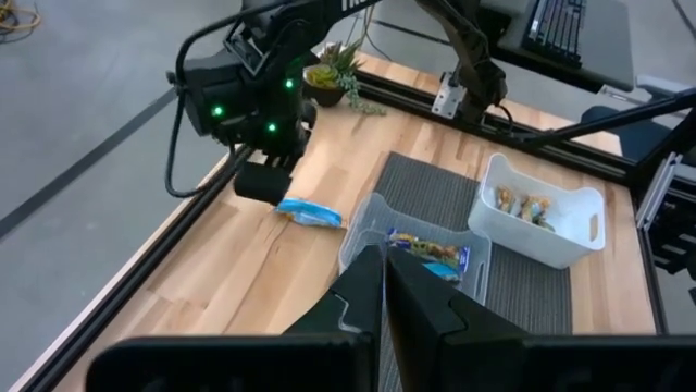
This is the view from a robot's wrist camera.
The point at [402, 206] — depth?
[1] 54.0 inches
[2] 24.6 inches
[2] 24.6 inches
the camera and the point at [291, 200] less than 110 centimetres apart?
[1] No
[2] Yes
[2] Yes
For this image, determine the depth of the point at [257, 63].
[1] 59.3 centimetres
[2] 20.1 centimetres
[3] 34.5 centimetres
[3] 34.5 centimetres
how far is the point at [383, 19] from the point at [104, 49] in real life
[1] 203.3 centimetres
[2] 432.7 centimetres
[1] 203.3 centimetres
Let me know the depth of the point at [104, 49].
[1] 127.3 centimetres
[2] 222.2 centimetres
[2] 222.2 centimetres
